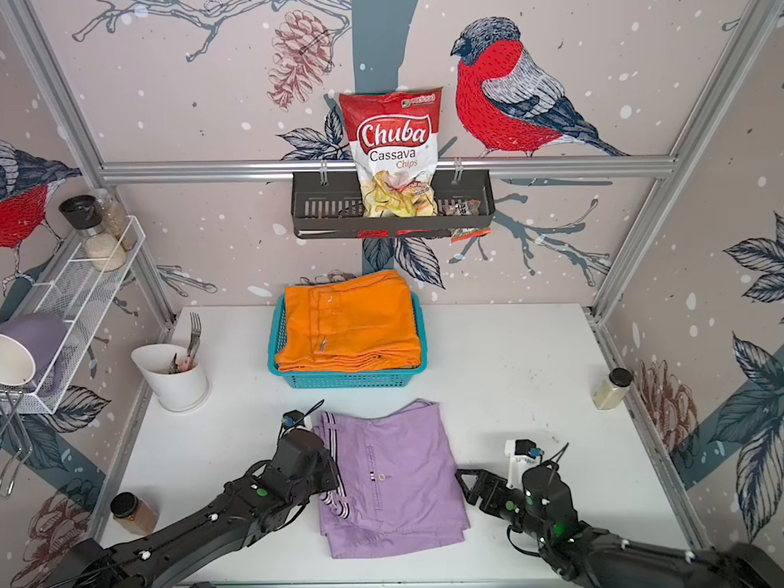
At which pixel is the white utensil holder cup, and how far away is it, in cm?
(176, 376), 96.0 cm
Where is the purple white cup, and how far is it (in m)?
(19, 352), 0.617 m
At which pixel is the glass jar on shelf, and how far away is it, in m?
(113, 213), 0.865 m
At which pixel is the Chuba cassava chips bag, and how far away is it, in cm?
(392, 133), 81.4 cm
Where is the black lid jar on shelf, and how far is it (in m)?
(86, 212), 0.792 m
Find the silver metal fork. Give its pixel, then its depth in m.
(193, 343), 1.032 m
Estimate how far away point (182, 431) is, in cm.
101.2
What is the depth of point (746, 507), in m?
0.816
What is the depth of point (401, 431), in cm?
97.2
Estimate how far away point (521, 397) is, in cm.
106.3
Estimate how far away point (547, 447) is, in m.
0.979
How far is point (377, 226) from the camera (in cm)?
91.6
